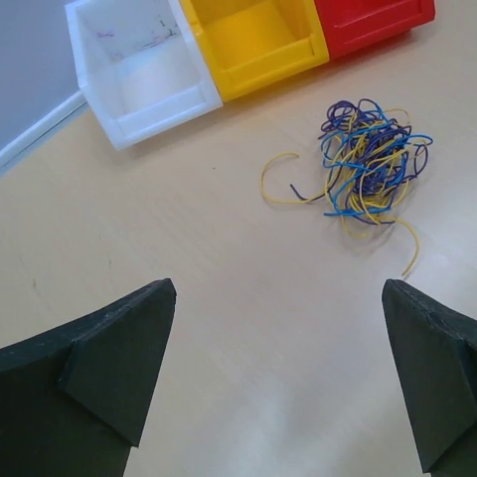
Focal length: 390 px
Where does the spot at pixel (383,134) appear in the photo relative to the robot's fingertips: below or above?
above
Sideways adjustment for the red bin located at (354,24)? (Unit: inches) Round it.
3 inches right
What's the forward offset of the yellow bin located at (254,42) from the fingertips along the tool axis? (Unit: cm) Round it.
approximately 40 centimetres
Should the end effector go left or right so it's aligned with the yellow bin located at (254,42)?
left
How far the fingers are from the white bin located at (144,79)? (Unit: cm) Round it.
approximately 42 centimetres
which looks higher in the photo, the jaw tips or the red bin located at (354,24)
the red bin located at (354,24)
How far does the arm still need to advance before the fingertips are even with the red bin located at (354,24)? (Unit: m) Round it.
approximately 0.34 metres
